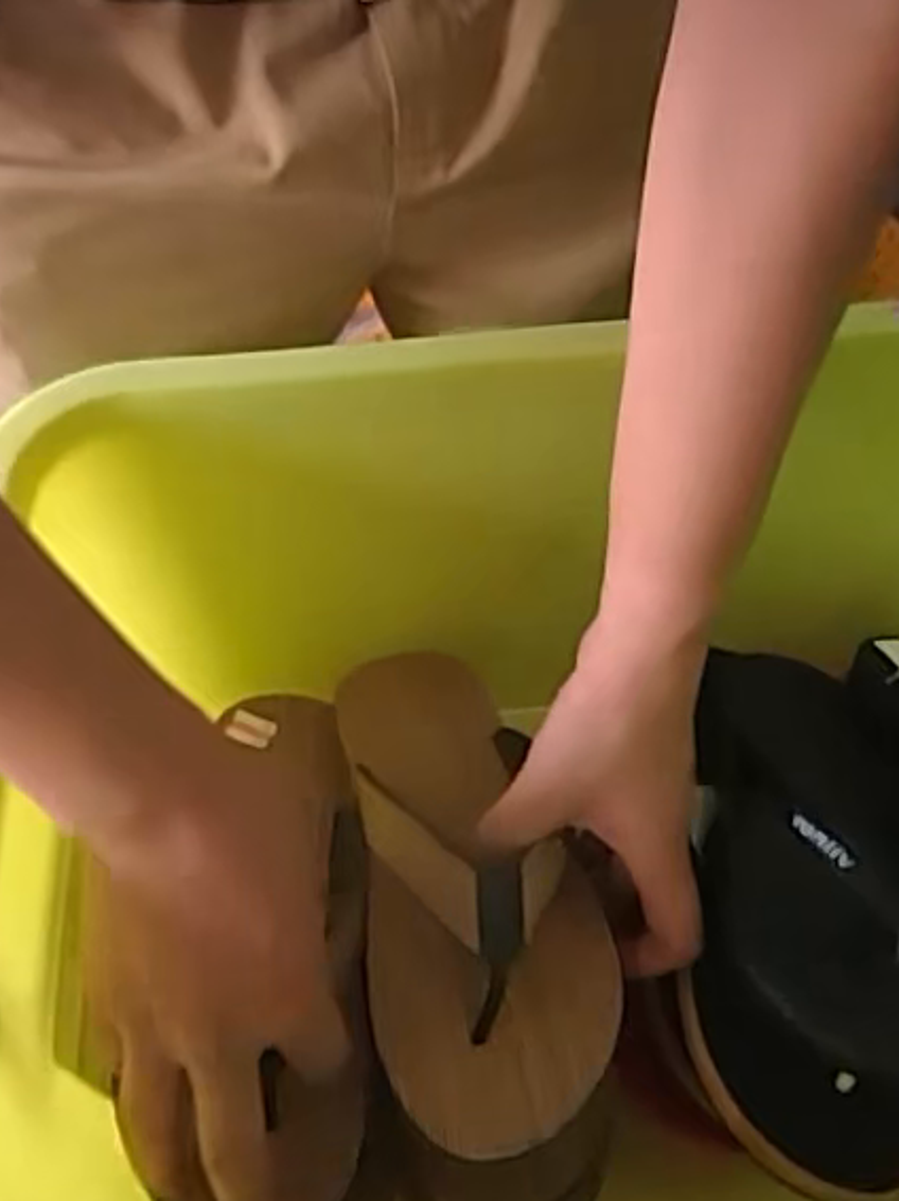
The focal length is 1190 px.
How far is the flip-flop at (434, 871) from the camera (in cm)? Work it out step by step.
Edges: (452, 657), (510, 1157)
Actual span: about 21.8 cm
Apparent span = sqrt((510 - 452)^2 + (1157 - 657)^2) = 503 px
Depth = focal length * actual span / apparent span = 1190 * 21.8 / 503 = 51.6 cm
